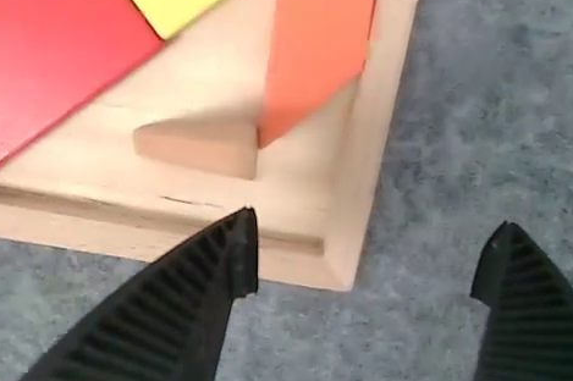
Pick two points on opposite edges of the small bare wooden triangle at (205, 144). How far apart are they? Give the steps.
Actual size ≈ 3.5 cm
Opposite edges: (133, 144), (257, 144)
Size in the image = 257 - 133 = 124 px
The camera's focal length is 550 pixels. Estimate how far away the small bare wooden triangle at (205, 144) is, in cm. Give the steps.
Distance = focal length · actual size / size in the image = 550 · 3.5 / 124 = 15.5 cm
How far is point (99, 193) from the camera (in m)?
0.16
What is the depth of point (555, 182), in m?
0.16
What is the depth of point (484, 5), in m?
0.15
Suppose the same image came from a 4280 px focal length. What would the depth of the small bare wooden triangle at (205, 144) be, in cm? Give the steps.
Distance = focal length · actual size / size in the image = 4280 · 3.5 / 124 = 120.8 cm
